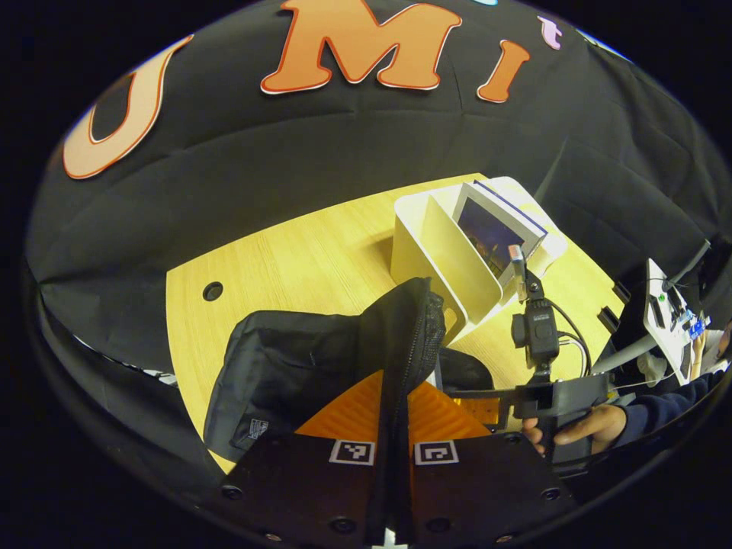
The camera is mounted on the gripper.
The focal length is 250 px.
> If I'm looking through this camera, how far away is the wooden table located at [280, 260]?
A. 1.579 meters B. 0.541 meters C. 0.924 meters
B. 0.541 meters
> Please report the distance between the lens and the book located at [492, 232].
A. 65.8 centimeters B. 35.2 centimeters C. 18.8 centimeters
B. 35.2 centimeters
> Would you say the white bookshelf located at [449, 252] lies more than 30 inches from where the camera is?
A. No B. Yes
A. No
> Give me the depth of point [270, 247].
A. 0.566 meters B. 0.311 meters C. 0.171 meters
A. 0.566 meters
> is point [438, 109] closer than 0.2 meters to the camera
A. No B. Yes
A. No
